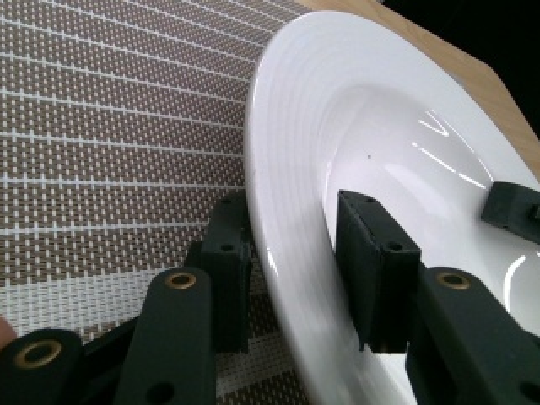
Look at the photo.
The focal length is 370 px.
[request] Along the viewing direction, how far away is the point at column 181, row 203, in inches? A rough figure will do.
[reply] It's about 4 in away.
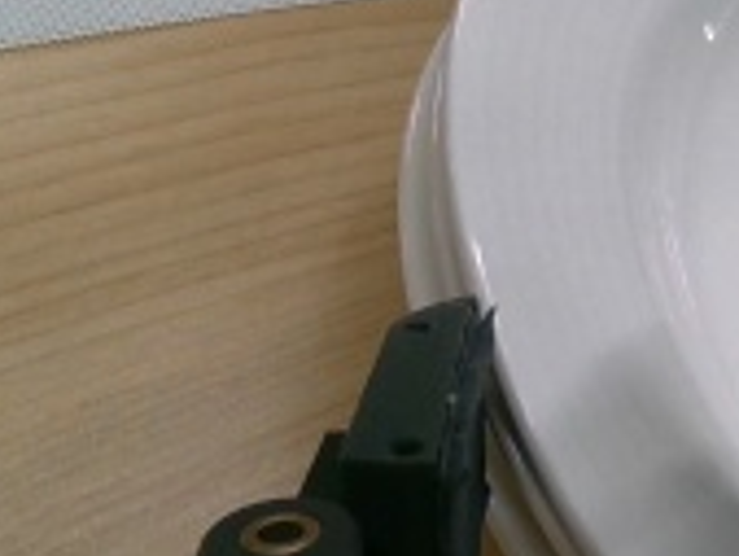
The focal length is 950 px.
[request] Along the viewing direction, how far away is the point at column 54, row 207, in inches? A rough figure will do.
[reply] It's about 6 in away.
